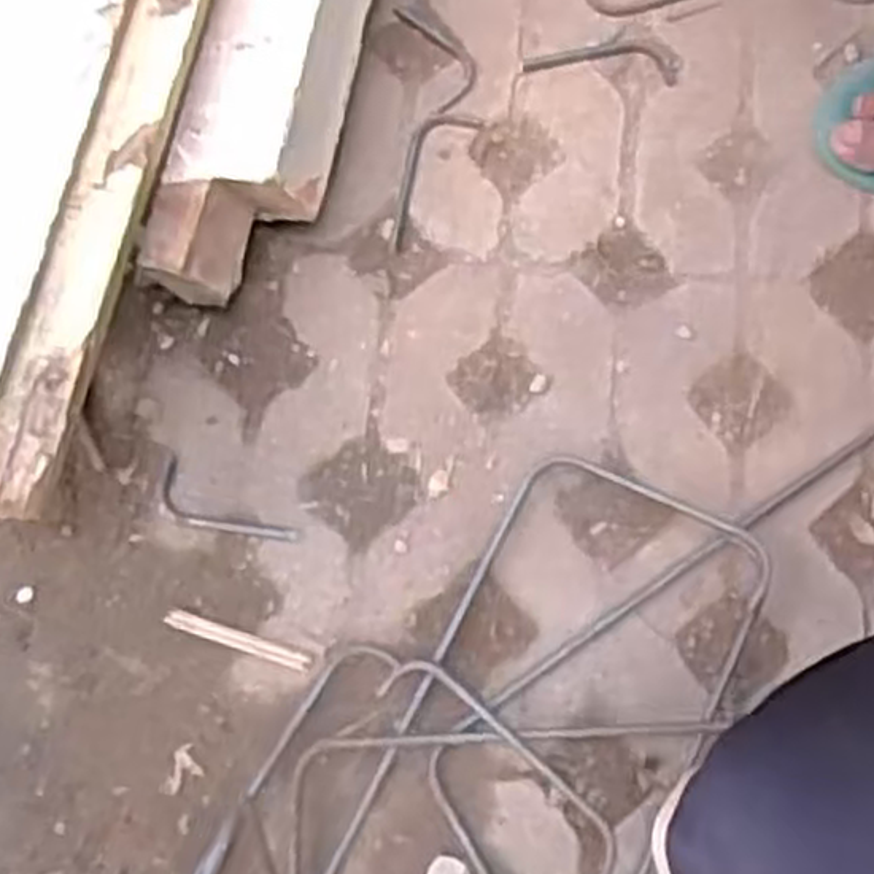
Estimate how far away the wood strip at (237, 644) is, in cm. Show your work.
Edge pixels: (165, 615), (310, 665)
True size ≈ 8.9 cm
Size in the image = sqrt((310 - 165)^2 + (665 - 615)^2) = 153 px
Focal length ≈ 1190 px
Depth = focal length * true size / size in the image = 1190 * 8.9 / 153 = 69.2 cm
